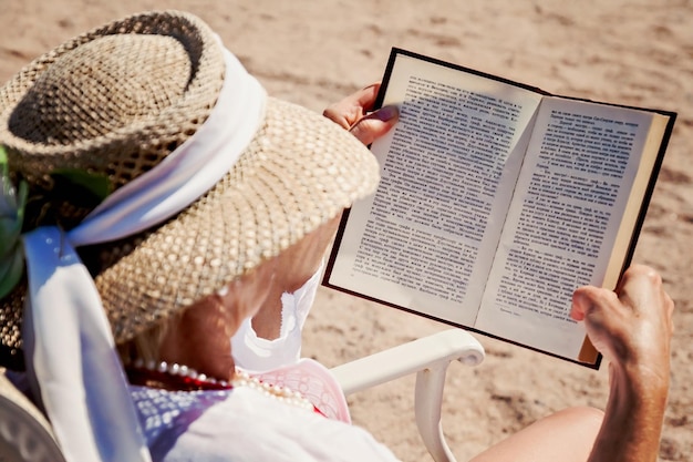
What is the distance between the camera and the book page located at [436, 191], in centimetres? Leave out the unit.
88.6

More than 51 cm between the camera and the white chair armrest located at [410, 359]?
Yes

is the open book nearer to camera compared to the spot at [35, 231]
No

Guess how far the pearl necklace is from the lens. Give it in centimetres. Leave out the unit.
70.8

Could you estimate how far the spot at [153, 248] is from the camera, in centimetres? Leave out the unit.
65.1

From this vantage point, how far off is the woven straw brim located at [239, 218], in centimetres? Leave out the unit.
66.0

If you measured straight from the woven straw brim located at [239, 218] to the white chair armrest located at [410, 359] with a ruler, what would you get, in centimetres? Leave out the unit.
30.7

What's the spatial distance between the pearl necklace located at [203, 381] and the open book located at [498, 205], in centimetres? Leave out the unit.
30.5

